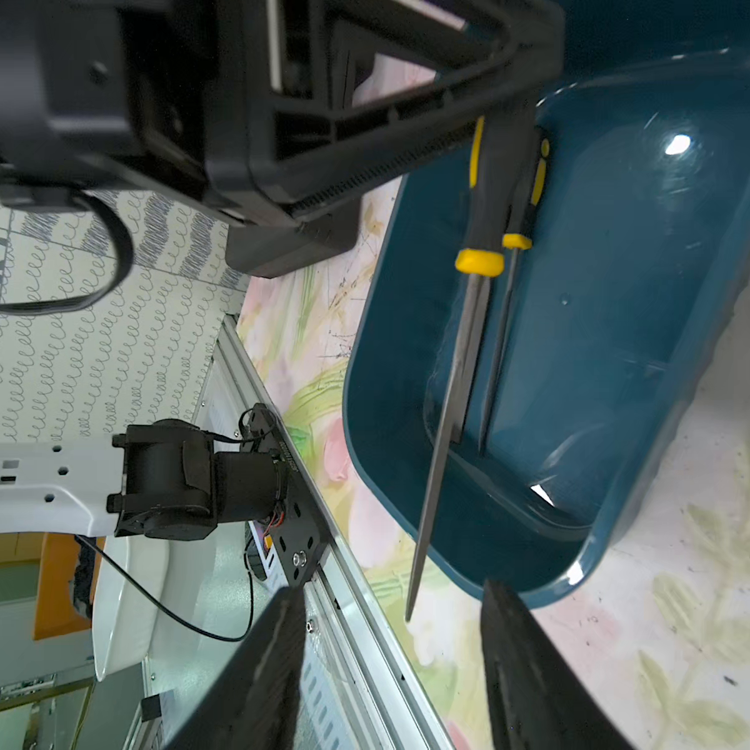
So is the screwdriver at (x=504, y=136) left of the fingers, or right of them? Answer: right
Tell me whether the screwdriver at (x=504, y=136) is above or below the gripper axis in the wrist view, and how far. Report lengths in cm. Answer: up by 8.9
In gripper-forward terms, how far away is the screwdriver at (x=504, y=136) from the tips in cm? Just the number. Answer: 6.9
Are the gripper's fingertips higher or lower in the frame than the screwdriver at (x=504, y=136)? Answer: lower
